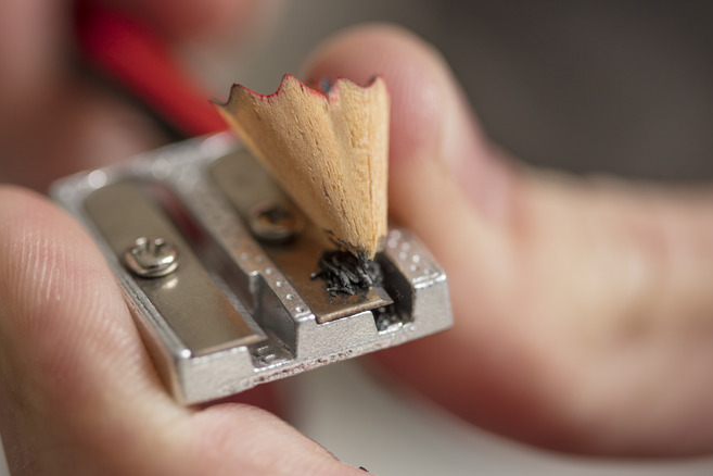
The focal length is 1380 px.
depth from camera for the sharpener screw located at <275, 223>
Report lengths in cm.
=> It's about 11.3 cm away.
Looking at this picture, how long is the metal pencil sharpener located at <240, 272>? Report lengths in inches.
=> Roughly 1.3 in at its longest.
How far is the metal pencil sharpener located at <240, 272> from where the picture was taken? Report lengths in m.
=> The metal pencil sharpener located at <240, 272> sits about 0.110 m away.
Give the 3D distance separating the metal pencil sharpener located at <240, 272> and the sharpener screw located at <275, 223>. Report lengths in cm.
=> About 0.6 cm apart.
